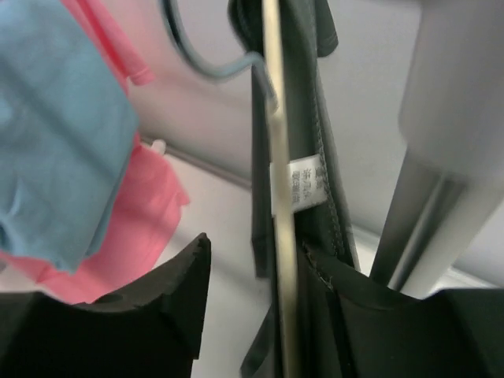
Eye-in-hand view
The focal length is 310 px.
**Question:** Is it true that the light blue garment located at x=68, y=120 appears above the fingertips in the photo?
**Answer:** Yes.

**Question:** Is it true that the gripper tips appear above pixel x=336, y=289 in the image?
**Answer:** Yes.

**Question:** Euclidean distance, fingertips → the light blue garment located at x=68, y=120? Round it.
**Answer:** Roughly 0.35 meters.

